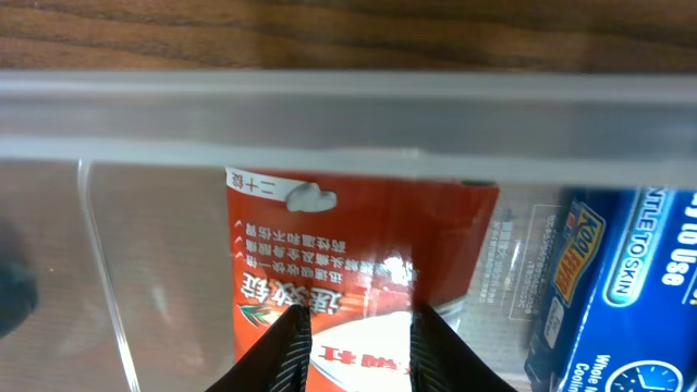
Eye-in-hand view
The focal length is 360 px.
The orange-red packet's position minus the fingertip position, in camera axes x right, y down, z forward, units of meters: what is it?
(0.002, -0.021, -0.004)
